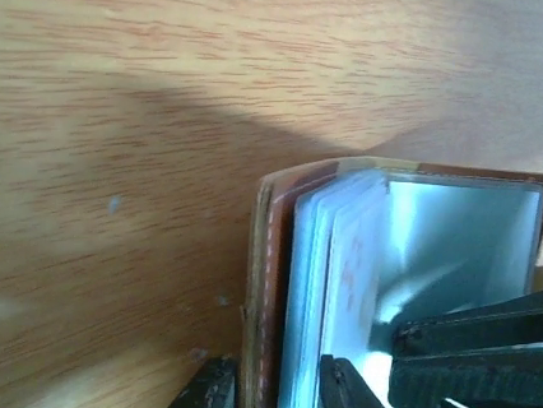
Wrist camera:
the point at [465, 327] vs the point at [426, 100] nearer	The point at [465, 327]
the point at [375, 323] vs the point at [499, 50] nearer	The point at [375, 323]
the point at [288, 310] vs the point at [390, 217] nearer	The point at [288, 310]
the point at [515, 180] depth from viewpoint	163mm
